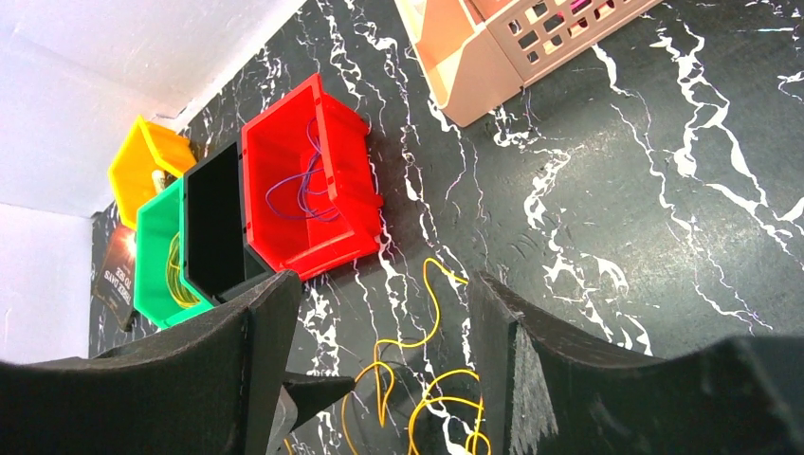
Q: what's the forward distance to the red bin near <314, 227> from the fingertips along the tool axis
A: 224 mm more.
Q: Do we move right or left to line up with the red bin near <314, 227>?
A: The answer is left.
